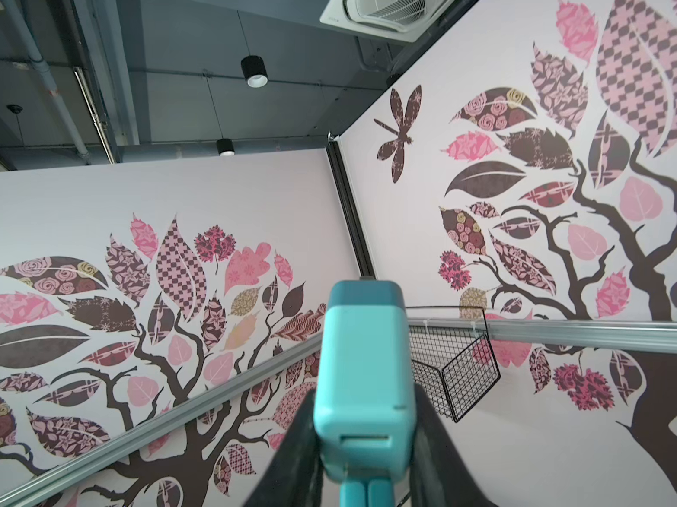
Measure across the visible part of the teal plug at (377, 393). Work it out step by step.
Real size ≈ 2.5 cm
Opposite edges: (316, 393), (413, 393)
Apparent size = 413 − 316 = 97 px
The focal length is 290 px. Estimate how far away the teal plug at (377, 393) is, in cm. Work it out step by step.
Distance = focal length × real size ÷ apparent size = 290 × 2.5 ÷ 97 = 7.5 cm
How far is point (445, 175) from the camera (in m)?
0.615
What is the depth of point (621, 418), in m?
0.466
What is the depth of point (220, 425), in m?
0.630
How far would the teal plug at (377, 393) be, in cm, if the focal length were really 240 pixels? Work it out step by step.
Distance = focal length × real size ÷ apparent size = 240 × 2.5 ÷ 97 = 6.2 cm
